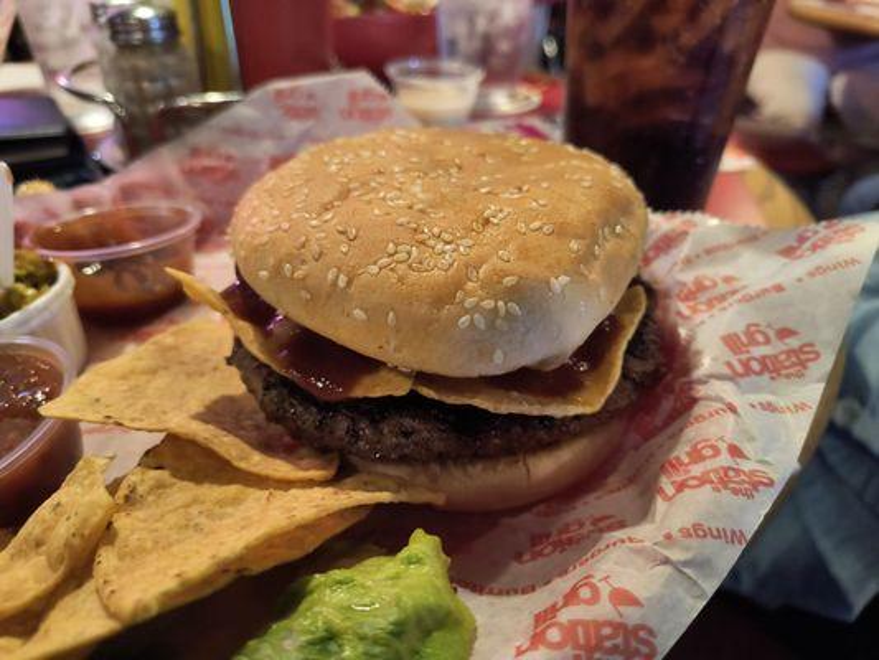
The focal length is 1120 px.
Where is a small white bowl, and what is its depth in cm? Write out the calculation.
Pixel: (436, 88)
Endpoints: (385, 71), (475, 98)
Apparent size = √((475 - 385)² + (98 - 71)²) = 94 px
Real size ≈ 5.0 cm
Depth = focal length × real size / apparent size = 1120 × 5.0 / 94 = 59.6 cm
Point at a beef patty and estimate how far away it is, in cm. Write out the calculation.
Pixel: (434, 418)
Endpoints: (269, 418), (655, 378)
Apparent size = √((655 - 269)² + (418 - 378)²) = 388 px
Real size ≈ 10.9 cm
Depth = focal length × real size / apparent size = 1120 × 10.9 / 388 = 31.5 cm
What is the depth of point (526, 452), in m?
0.32
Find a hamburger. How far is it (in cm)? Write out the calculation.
Pixel: (447, 307)
Endpoints: (236, 258), (658, 360)
Apparent size = √((658 - 236)² + (360 - 258)²) = 434 px
Real size ≈ 12.3 cm
Depth = focal length × real size / apparent size = 1120 × 12.3 / 434 = 31.7 cm
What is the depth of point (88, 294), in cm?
42.0
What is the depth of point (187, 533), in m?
0.29
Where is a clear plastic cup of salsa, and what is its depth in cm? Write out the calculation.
Pixel: (122, 258)
Endpoints: (32, 248), (193, 253)
Apparent size = √((193 - 32)² + (253 - 248)²) = 161 px
Real size ≈ 6.2 cm
Depth = focal length × real size / apparent size = 1120 × 6.2 / 161 = 43.1 cm
